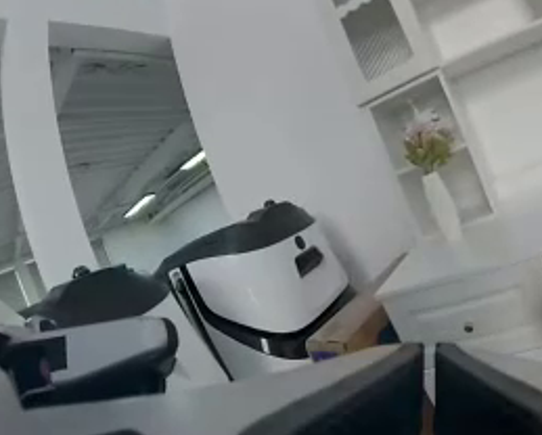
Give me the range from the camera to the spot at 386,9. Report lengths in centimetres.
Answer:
85.6 centimetres.
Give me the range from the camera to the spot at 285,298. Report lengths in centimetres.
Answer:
107.1 centimetres.
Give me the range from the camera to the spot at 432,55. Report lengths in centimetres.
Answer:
78.5 centimetres.
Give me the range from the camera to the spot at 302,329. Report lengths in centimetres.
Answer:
106.0 centimetres.
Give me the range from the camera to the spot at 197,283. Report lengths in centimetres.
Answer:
114.6 centimetres.
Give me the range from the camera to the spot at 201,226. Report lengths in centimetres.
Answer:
569.1 centimetres.
